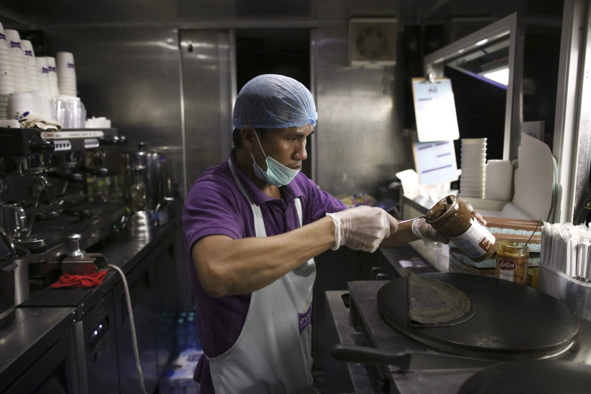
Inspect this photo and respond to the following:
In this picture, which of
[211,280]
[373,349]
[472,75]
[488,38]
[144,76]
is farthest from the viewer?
[144,76]

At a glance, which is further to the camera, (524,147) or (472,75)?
(472,75)

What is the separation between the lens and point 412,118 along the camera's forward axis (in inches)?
128

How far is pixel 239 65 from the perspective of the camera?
157 inches

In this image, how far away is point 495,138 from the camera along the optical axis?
242 cm

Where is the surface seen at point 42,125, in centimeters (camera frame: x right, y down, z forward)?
(-126, -35, 205)

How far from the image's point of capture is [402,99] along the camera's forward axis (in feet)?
11.2

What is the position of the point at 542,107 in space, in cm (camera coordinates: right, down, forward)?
(103, -38, 172)

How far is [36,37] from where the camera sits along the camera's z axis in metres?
3.30

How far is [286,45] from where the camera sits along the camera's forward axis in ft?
12.8

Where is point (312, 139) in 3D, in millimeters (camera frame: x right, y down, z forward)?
(145, -493, 3516)

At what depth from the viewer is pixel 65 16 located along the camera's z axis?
317 centimetres

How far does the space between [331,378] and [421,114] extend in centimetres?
197

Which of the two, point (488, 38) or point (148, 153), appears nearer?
point (488, 38)

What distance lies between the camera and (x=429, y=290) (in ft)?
3.54

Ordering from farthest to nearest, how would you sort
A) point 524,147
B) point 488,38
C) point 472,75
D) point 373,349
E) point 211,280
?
point 472,75, point 488,38, point 524,147, point 211,280, point 373,349

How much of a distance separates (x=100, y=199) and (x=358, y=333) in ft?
8.04

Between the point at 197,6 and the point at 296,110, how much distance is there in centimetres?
209

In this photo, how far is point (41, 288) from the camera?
1.91 m

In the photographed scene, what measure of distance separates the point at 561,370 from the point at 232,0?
9.19ft

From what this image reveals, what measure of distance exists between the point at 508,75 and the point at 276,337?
1.67 meters

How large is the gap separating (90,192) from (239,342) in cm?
249

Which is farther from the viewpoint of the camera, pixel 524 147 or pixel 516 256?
pixel 524 147
